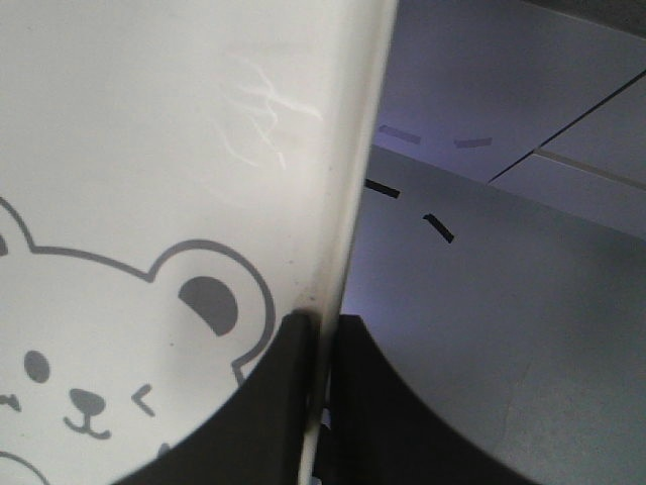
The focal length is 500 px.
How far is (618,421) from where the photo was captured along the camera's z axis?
103.4 cm

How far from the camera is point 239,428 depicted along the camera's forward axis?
0.071 meters

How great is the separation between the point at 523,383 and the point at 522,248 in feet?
0.940

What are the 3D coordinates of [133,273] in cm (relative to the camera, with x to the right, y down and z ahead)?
(-6.2, 1.5, 16.4)

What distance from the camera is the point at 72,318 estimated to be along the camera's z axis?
0.571ft

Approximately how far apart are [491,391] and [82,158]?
106.3cm

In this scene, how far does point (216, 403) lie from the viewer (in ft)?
0.521

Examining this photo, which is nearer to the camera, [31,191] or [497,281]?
[31,191]

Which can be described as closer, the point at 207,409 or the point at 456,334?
the point at 207,409

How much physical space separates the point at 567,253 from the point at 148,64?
1.081 meters

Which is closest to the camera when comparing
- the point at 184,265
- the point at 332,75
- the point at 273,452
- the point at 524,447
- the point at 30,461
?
the point at 273,452

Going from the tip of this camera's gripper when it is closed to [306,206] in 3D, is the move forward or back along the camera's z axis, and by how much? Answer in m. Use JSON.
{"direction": "forward", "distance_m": 0.025}

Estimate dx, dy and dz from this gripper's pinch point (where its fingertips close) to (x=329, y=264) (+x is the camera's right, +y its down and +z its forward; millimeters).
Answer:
(2, -20, 17)

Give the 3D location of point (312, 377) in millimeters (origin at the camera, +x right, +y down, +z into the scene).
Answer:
(-2, 34, 111)

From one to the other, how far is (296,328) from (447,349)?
1.036 metres

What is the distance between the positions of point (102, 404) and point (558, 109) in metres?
0.567

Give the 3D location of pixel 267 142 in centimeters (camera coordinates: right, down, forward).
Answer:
(-1.6, -2.5, 14.7)

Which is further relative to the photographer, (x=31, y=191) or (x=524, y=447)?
(x=524, y=447)

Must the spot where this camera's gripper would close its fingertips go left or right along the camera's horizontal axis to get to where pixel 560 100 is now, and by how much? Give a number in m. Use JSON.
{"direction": "right", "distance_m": 0.260}

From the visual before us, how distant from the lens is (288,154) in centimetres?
14.6

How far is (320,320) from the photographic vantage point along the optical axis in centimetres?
12.4

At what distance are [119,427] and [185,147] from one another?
0.101 m

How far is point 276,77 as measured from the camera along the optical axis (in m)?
0.143

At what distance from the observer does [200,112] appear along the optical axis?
150 mm

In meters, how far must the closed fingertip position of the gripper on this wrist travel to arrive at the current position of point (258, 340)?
0.038

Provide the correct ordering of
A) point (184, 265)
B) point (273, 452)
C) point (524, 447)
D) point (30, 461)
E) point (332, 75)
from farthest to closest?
point (524, 447) → point (30, 461) → point (184, 265) → point (332, 75) → point (273, 452)

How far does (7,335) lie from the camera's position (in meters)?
0.179
